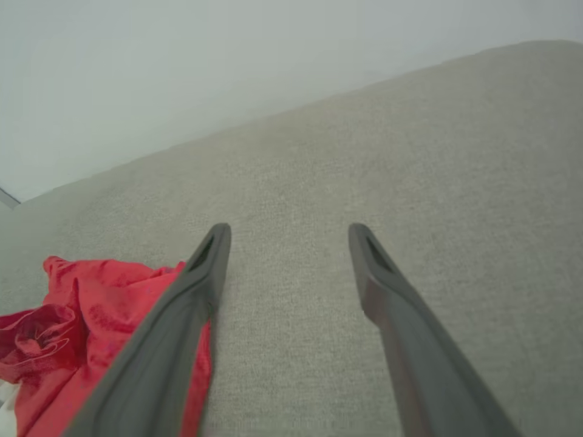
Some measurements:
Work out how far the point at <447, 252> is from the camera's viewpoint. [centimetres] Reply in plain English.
Estimated at 21.8 centimetres.
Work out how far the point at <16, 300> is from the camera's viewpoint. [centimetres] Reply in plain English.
Estimated at 35.3 centimetres.
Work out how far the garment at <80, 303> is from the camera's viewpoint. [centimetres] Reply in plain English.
Estimated at 23.6 centimetres.
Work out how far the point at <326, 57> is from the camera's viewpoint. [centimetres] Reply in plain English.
Estimated at 56.8 centimetres.
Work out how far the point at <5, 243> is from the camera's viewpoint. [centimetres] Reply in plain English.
Estimated at 48.6 centimetres.
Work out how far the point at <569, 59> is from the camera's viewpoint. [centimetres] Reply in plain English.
Estimated at 33.4 centimetres.
